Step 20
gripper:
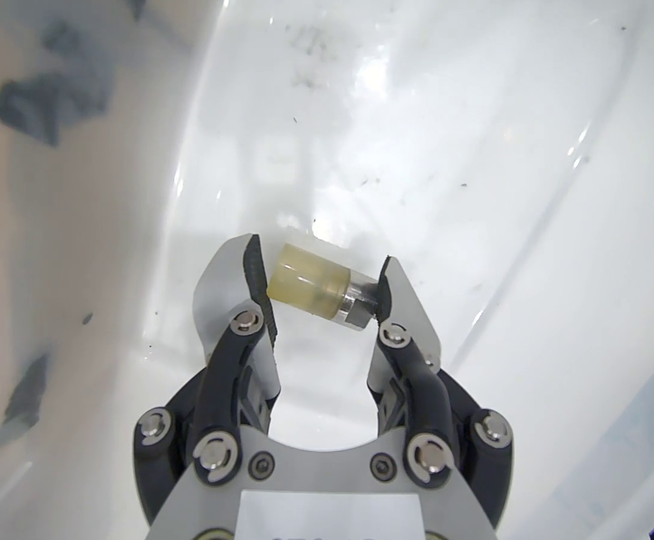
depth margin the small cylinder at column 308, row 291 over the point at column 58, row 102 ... 6.2 centimetres
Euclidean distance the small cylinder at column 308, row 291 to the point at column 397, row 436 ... 6.9 centimetres
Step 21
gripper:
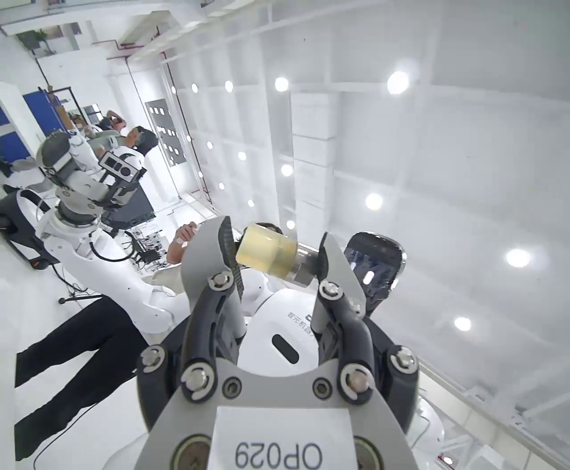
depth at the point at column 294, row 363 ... 40.1 centimetres
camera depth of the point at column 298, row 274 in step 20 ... 12.2 centimetres
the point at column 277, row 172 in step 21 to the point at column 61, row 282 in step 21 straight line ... 347.0 centimetres
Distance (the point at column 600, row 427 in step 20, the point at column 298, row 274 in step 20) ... 25.4 centimetres
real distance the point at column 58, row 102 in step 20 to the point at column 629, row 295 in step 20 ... 27.1 centimetres
